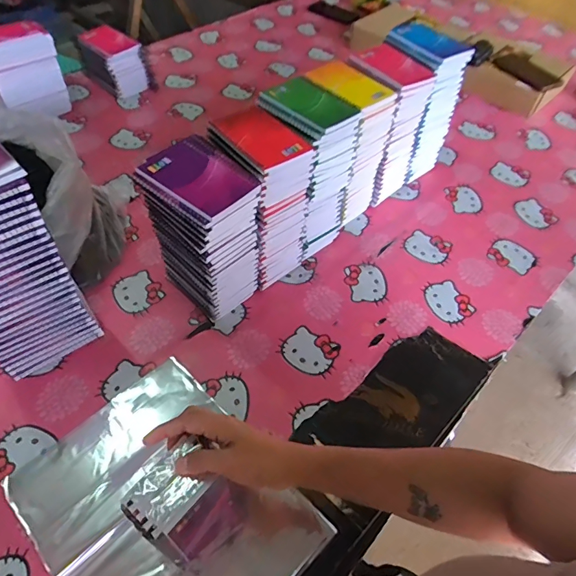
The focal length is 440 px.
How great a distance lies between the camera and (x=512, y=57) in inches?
52.15

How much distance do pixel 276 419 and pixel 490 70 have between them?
3.469ft

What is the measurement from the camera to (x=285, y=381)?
25.14 inches

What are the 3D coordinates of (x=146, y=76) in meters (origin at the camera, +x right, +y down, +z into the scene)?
(-0.357, -0.533, 1.102)

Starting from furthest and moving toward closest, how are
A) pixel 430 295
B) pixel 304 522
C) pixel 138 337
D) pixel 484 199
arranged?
pixel 484 199 → pixel 430 295 → pixel 138 337 → pixel 304 522

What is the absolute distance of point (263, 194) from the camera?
0.576 metres

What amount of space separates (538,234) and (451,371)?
1.304ft

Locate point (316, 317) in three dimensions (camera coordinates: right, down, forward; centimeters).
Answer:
(4.6, 4.9, 70.8)

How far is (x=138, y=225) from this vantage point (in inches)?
32.31

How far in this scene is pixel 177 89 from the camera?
115.4cm

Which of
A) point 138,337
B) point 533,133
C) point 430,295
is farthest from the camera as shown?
point 533,133

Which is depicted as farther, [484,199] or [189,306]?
[484,199]

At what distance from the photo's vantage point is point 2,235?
1.578ft

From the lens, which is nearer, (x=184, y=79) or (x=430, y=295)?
(x=430, y=295)

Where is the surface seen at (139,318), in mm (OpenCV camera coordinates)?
(-236, 49, 693)

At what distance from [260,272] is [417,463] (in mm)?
375

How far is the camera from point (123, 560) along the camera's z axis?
1.597 feet

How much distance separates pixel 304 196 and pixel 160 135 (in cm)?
52.3

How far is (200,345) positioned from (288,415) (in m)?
0.172

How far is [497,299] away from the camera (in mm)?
750

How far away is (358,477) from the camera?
1.392 feet

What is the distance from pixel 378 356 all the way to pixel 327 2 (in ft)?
4.793

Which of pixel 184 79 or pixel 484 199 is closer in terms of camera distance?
pixel 484 199
